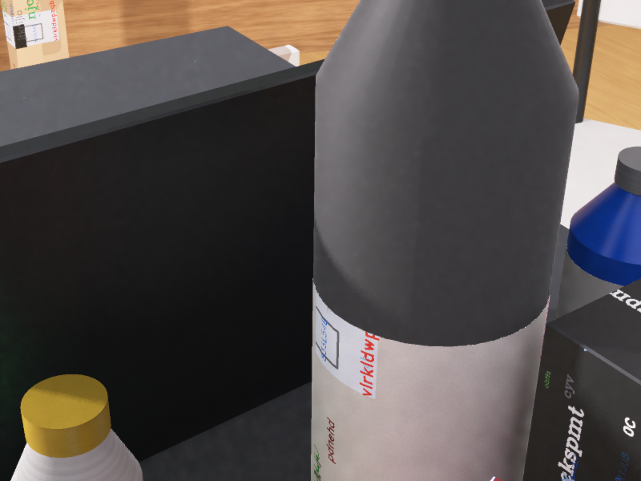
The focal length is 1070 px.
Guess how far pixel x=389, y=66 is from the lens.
around 326mm
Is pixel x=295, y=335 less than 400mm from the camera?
no
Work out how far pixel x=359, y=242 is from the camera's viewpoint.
around 353mm
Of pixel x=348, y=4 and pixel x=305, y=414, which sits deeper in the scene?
pixel x=348, y=4
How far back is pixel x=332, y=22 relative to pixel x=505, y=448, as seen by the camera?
around 2849mm
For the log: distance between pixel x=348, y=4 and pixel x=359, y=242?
around 2966mm
